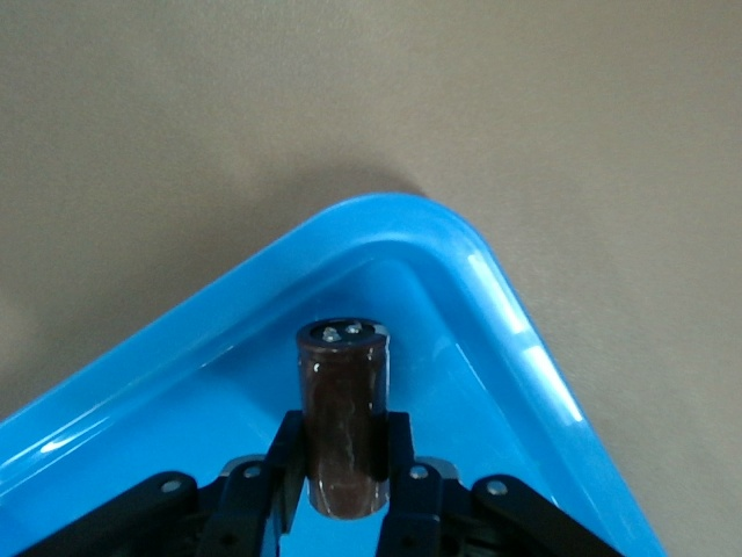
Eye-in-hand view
Input: How wide is the brown capacitor from the gripper's point of view?
Output: about 2.5 cm
Input: So how long's the brown capacitor?
Output: about 6.3 cm
